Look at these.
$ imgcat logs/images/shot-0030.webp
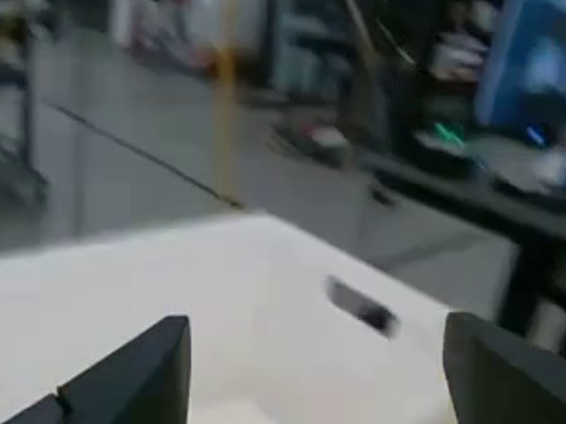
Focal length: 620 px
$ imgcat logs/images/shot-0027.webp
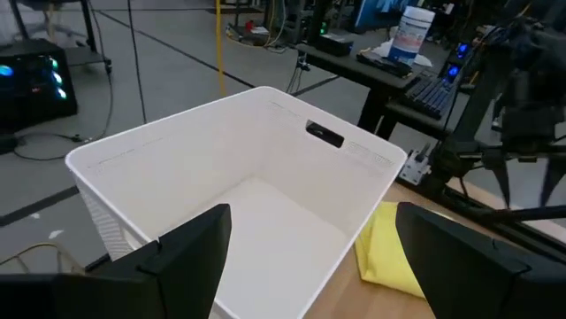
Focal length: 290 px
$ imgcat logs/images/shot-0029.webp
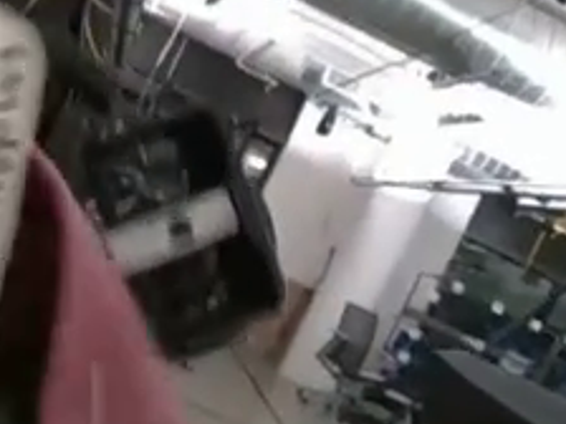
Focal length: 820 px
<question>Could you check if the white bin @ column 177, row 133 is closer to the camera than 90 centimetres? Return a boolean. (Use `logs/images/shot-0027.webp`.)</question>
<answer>True</answer>
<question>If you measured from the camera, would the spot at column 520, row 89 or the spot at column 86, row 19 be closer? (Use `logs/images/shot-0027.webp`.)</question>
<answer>The spot at column 520, row 89</answer>
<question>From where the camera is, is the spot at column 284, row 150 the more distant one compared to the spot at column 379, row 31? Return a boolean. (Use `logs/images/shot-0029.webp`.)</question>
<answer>True</answer>
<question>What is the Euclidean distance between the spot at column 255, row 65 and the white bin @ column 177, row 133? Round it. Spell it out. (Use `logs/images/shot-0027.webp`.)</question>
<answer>Three hundred sixty-two centimetres</answer>
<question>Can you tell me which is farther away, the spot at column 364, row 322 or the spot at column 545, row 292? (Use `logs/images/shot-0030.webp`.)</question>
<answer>The spot at column 545, row 292</answer>
